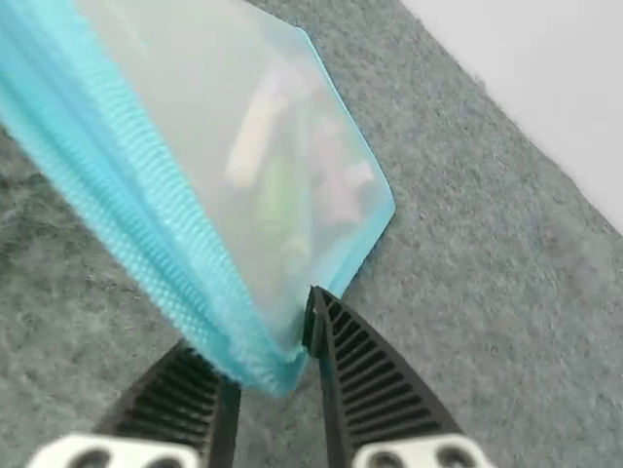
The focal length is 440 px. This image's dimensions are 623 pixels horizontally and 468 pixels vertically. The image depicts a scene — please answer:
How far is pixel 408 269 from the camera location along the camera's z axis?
9.88 inches

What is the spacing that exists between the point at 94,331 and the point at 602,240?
34.8 centimetres

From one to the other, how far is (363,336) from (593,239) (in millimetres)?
293

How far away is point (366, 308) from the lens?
0.229m

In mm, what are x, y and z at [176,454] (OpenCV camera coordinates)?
(-25, 38, 77)

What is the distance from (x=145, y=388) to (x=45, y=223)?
0.117 m

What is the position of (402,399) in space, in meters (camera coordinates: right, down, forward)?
(0.017, 0.035, 0.093)

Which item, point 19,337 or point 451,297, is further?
point 451,297

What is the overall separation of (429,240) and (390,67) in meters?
0.131

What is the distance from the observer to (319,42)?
0.291 meters

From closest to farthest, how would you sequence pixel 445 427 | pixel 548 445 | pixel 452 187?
pixel 445 427, pixel 548 445, pixel 452 187

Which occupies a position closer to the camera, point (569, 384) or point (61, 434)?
point (61, 434)

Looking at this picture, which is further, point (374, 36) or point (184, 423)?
point (374, 36)

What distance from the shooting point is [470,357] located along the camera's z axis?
0.246m

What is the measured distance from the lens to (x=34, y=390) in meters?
0.155

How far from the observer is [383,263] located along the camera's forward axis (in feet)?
0.802

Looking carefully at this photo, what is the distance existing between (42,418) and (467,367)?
0.200 m

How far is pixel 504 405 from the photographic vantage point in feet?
0.802

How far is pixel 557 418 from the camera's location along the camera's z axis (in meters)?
0.257

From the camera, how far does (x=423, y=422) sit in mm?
87

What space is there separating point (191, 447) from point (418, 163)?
0.240 m

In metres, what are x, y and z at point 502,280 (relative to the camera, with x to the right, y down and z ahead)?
(0.116, 0.029, 0.280)

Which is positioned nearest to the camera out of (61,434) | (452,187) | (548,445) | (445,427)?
(445,427)
